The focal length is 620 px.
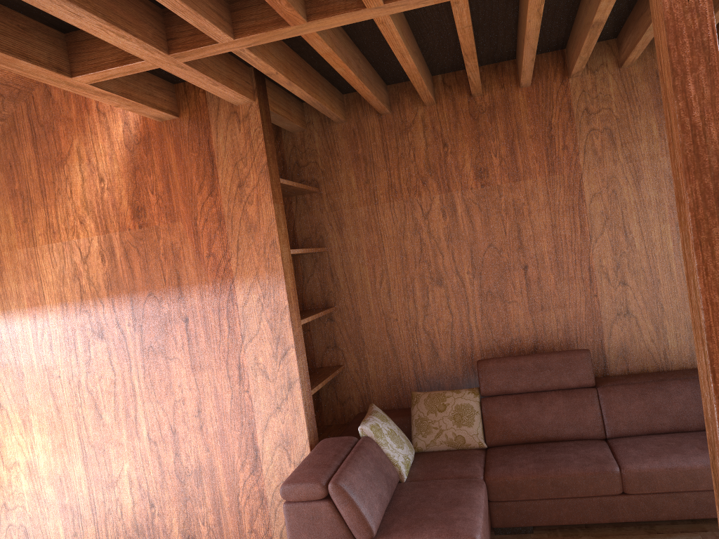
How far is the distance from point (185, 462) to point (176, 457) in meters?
0.06

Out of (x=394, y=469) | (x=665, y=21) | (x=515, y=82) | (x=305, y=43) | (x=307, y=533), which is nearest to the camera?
(x=665, y=21)

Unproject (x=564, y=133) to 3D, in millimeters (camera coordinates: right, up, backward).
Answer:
(1129, 810, -3615)

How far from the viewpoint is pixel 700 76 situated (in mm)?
471

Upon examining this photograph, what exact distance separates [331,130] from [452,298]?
4.23ft

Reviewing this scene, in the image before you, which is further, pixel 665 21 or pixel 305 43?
pixel 305 43

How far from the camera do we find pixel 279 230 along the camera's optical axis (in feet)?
10.3

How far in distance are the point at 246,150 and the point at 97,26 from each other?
1.20 m

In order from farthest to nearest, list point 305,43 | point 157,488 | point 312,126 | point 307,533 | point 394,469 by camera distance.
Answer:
point 312,126, point 157,488, point 394,469, point 305,43, point 307,533

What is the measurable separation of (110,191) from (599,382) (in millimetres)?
2875

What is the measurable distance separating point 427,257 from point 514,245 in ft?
1.71

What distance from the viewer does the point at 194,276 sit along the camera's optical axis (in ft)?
10.6

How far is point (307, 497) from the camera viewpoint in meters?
2.58

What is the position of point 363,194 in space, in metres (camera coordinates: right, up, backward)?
(-0.04, 0.49, -3.89)

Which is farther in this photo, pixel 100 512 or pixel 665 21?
pixel 100 512

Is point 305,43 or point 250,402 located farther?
point 250,402

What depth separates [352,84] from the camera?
3.07 meters

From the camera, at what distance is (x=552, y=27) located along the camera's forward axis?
3.18 m

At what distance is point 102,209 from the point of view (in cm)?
334

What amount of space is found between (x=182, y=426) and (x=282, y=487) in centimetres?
95

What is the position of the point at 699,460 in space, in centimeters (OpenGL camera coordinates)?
(151, -86, -284)

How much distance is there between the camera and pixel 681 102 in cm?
48

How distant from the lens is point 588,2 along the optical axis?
2.69m
